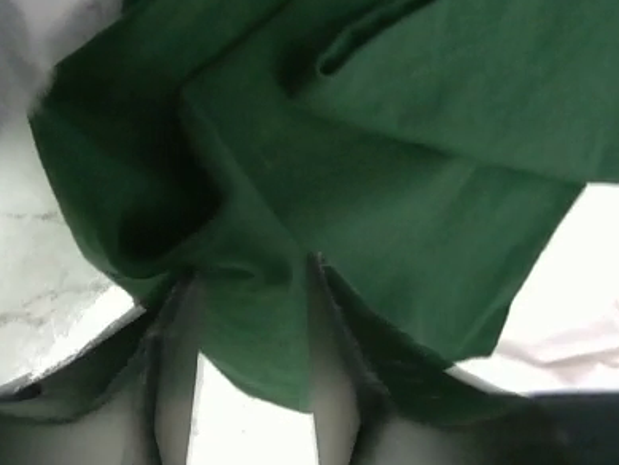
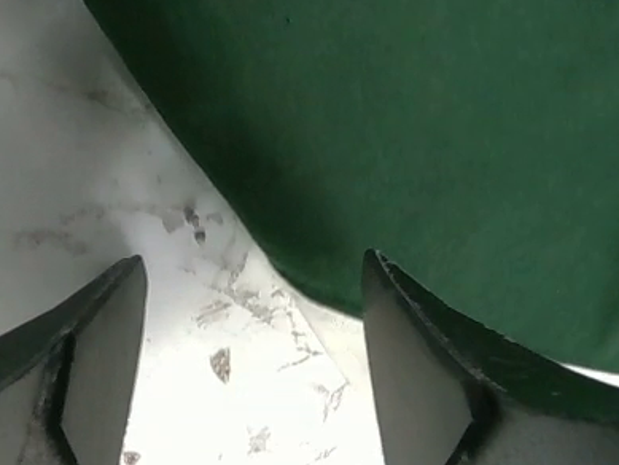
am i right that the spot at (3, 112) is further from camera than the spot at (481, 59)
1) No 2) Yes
1)
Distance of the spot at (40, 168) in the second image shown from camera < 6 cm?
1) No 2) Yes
1)
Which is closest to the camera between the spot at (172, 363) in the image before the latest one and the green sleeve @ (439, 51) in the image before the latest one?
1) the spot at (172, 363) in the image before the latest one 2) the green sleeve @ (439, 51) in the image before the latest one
1)
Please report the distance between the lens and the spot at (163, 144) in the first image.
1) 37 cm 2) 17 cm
2)
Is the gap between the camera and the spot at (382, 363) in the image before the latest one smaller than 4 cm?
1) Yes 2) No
2)
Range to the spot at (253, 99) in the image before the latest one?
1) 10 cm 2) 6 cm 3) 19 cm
3)
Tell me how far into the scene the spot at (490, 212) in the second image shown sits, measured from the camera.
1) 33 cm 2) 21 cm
2)
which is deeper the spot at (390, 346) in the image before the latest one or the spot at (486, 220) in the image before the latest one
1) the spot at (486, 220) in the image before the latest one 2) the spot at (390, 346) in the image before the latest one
1)
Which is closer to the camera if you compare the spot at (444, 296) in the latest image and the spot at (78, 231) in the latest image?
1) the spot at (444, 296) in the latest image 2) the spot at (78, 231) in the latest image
2)
